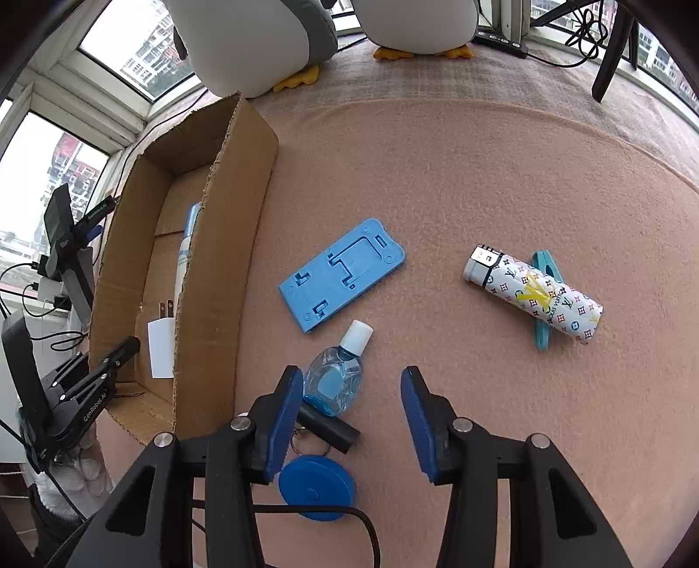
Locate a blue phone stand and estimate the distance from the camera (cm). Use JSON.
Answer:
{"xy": [341, 275], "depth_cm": 16.3}

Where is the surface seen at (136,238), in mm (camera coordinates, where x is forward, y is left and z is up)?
(219, 233, 71)

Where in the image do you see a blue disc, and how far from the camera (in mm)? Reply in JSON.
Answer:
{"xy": [316, 486], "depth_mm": 138}

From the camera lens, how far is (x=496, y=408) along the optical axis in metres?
0.129

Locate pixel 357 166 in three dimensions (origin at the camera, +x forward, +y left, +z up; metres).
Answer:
(0.180, -0.005, 0.101)

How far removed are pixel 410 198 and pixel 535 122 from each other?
0.137 metres

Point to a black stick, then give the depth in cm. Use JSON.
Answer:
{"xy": [328, 428], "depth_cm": 14.3}

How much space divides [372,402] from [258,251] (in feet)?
0.439

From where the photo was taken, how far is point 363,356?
15.8 cm

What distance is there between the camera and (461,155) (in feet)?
0.517

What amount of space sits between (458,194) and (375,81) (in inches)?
6.14

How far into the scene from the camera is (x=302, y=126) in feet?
0.672

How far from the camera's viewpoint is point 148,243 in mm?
235

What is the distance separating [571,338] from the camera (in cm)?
12.1

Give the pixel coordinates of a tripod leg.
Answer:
(612, 52)

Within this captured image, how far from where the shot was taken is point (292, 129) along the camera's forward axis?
207mm

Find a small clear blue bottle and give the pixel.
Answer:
[336, 375]

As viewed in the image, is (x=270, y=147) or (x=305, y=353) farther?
(x=270, y=147)

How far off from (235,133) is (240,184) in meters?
0.037

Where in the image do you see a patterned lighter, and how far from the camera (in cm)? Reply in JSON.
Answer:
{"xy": [532, 295], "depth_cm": 11.6}

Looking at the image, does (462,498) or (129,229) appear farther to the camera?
(129,229)

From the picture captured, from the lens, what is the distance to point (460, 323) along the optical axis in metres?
0.144

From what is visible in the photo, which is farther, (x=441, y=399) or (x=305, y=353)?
(x=305, y=353)
